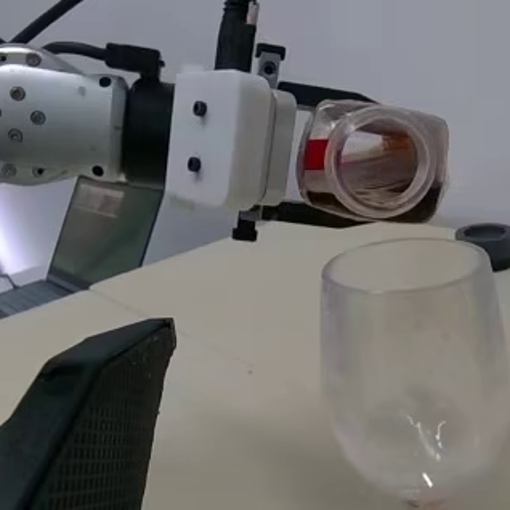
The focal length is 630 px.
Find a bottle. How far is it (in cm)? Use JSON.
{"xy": [371, 162], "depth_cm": 25.3}
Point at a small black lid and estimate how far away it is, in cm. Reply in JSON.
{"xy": [496, 238], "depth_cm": 66.5}
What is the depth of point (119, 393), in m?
0.079
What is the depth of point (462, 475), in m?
0.240
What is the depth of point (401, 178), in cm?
25.4
